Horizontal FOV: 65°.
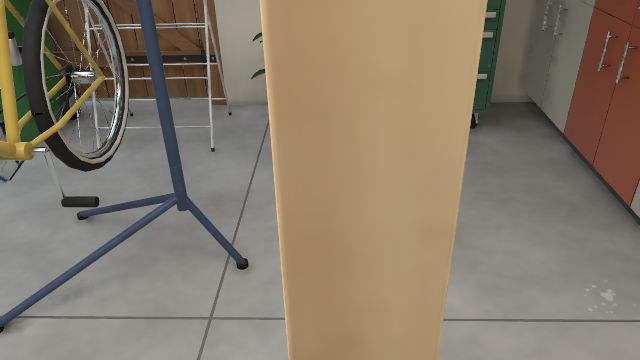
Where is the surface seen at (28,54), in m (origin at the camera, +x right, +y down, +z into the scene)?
(-0.827, -0.356, 1.426)

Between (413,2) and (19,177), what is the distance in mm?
2674

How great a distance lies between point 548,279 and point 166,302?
4.229ft

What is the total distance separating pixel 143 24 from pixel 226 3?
1.59 meters

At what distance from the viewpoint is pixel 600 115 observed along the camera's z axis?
210.9 cm

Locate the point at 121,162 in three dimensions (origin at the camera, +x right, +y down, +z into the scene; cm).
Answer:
(-99.8, -8.8, 252.9)

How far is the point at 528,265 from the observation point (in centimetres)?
177.9

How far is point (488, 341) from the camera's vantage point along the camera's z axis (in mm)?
1489

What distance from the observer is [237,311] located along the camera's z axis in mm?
1619

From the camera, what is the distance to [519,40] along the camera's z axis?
290.5cm

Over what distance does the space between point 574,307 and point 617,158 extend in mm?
720

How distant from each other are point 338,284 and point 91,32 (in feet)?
10.49

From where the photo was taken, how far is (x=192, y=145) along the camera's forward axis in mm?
2678

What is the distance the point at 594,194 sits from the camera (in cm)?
216.9

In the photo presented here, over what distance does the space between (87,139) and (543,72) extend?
2.51m

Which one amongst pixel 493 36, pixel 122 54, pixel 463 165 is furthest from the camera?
pixel 493 36

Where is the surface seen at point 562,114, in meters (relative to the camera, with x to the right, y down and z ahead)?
(1.190, -0.321, 2.469)

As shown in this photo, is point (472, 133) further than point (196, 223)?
Yes

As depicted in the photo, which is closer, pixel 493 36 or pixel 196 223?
pixel 196 223

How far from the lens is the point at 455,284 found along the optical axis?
1.70 m

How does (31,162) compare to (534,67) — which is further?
(534,67)

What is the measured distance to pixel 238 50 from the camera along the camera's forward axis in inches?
117.59

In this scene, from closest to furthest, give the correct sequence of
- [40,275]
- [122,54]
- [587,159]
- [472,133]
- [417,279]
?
1. [417,279]
2. [40,275]
3. [122,54]
4. [587,159]
5. [472,133]
